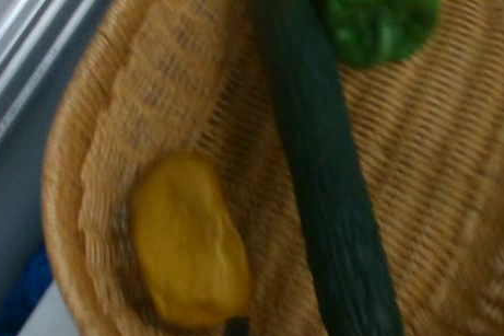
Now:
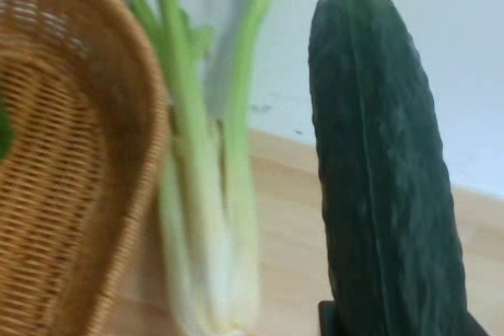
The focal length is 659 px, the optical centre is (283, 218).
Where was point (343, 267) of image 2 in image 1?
moved
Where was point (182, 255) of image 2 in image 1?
out of view
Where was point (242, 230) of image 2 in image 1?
out of view
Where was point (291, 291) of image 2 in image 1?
out of view
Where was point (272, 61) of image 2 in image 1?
out of view
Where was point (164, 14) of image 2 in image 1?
out of view
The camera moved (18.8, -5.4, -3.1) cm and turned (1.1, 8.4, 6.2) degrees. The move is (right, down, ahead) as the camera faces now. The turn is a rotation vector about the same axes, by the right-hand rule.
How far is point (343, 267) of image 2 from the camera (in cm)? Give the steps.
In image 1: it moved, so can't triangulate
Depth ≈ 14.2 cm
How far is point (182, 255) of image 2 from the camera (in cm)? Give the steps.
In image 1: out of view, so can't triangulate
Depth ≈ 39.7 cm
